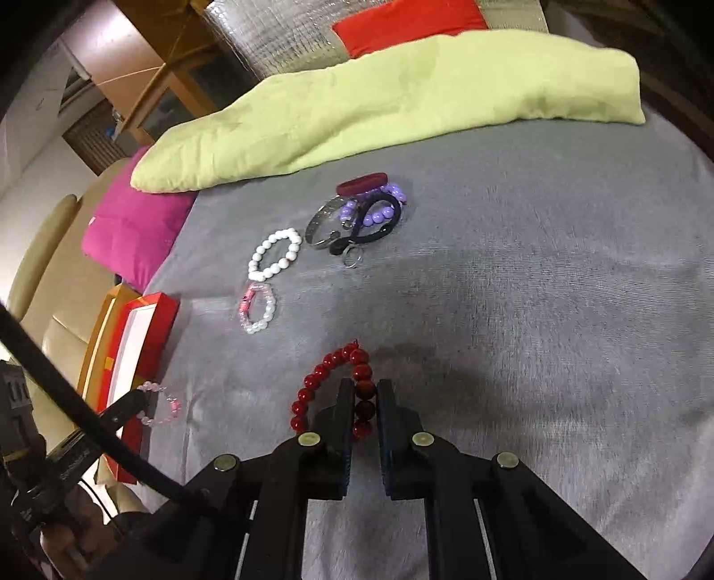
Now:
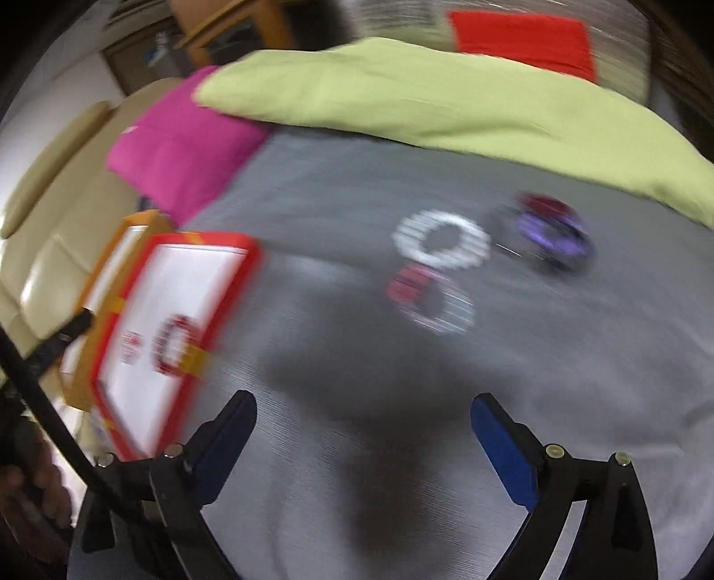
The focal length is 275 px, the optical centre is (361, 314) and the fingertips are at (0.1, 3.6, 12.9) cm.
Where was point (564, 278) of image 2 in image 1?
[365, 250]
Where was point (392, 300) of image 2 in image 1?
[238, 315]
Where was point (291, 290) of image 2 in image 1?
[189, 326]
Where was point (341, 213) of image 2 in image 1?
[222, 257]
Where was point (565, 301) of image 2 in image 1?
[356, 272]
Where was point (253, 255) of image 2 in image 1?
[164, 307]
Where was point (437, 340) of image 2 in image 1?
[249, 338]
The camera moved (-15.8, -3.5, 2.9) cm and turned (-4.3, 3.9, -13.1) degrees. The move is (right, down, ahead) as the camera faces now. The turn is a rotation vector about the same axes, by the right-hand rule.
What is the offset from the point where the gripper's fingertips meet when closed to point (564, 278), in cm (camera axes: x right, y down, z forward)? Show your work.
Match in image 1: (365, 250)
Lens distortion: too large to triangulate
Estimated depth ≈ 17.4 cm
Right of the camera ≈ 16.2 cm
Down from the camera ≈ -2.8 cm
Offset = (right, down, depth) − fingertips = (16.2, -2.8, 17.4) − (0.1, 3.6, 12.9) = (16.1, -6.4, 4.5) cm
Between the fingers? no
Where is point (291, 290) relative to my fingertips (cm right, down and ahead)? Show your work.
Match in image 1: (189, 326)
Lens distortion: too large to triangulate
Estimated depth ≈ 23.6 cm
Right of the camera = (x − centre x) × depth ÷ focal length = (291 − 361) × 23.6 ÷ 275 = -6.0 cm
Down from the camera = (y − centre y) × depth ÷ focal length = (290 − 314) × 23.6 ÷ 275 = -2.1 cm
Offset = (right, down, depth) − fingertips = (-6.0, -2.1, 23.6) − (0.1, 3.6, 12.9) = (-6.1, -5.7, 10.7) cm
Between the fingers? no
